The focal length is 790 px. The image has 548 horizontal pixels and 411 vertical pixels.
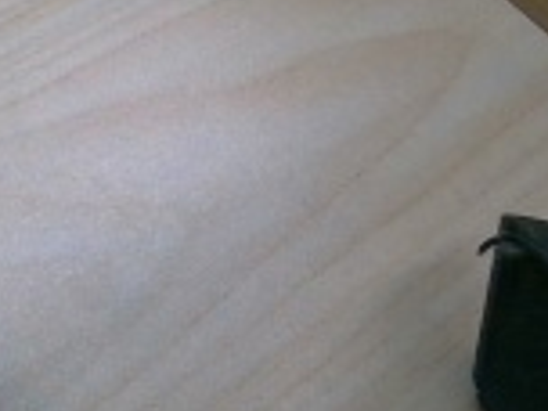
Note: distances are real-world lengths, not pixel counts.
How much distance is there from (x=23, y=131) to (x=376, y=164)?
5.4 cm

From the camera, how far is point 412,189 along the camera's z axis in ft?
0.399

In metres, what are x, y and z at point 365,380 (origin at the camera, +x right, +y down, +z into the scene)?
(0.011, 0.023, 0.106)

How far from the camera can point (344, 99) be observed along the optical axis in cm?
12.8

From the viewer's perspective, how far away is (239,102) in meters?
0.125

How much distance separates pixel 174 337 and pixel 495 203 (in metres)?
0.052

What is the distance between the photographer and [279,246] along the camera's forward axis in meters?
0.113

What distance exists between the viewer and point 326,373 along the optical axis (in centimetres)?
10.5

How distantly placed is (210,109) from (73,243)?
0.031m

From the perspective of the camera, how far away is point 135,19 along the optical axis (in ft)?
0.426

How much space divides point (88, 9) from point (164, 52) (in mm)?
16

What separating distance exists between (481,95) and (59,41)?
2.67 inches

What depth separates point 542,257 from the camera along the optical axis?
8.6 centimetres

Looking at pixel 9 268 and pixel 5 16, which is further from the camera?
pixel 5 16

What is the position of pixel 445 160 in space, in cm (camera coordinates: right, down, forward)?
(2.5, -0.7, 12.5)

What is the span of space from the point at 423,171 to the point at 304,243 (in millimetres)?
22

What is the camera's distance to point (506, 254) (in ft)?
0.301

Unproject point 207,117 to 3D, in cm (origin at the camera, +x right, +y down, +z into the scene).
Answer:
(-1.1, -1.4, 12.2)

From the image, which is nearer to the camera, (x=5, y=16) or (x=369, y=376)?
(x=369, y=376)

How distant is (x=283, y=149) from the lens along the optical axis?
12.2 cm
